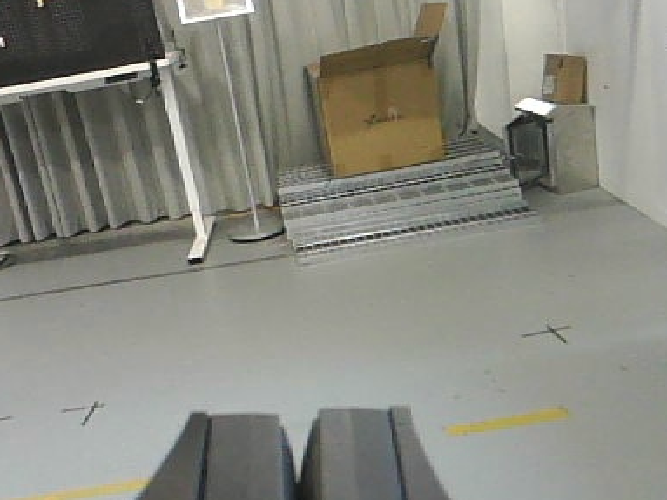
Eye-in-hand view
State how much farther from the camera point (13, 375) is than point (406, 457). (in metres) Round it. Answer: 2.6
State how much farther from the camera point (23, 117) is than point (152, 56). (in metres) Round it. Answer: 0.7
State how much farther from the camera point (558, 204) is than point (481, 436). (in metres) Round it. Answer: 1.6
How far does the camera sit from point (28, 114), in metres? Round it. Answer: 4.0
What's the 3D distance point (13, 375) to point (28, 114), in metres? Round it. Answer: 1.7
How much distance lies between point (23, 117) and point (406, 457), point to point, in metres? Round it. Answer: 4.2
